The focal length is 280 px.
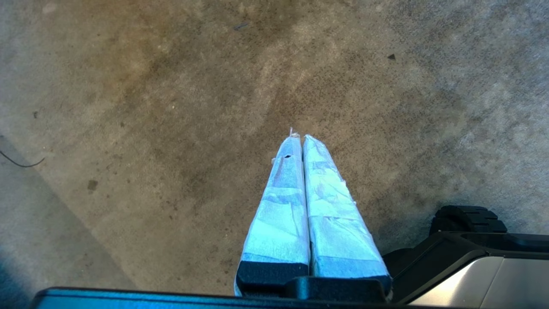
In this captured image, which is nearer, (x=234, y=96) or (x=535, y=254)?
(x=535, y=254)

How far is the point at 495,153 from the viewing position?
0.545 metres

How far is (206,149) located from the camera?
55.4cm

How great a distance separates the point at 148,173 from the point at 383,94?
0.493 meters

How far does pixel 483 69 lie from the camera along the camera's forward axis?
1.737 ft

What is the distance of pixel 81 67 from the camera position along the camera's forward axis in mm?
544

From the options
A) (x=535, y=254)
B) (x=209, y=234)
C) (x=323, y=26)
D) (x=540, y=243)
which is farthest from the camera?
(x=209, y=234)

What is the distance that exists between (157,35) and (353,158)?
0.453 meters

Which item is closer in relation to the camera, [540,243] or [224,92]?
[540,243]

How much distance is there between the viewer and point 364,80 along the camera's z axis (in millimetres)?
536

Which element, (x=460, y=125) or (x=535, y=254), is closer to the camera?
(x=535, y=254)

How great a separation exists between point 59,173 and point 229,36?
443 millimetres

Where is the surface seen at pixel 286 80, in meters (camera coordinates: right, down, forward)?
(0.026, -0.154, 0.540)

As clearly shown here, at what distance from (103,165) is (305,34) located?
479mm

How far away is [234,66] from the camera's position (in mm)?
538

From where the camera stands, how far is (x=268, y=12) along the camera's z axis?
52.8 cm

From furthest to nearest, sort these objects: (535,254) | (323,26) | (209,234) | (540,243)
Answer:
(209,234), (323,26), (540,243), (535,254)

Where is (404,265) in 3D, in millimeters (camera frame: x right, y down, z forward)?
(181, 144, 377)

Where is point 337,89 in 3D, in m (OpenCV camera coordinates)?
(0.126, -0.138, 0.539)

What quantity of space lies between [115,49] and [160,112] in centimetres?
15.0

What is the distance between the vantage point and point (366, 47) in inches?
20.88

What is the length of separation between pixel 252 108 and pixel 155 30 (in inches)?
9.44

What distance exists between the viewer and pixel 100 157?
56.0cm
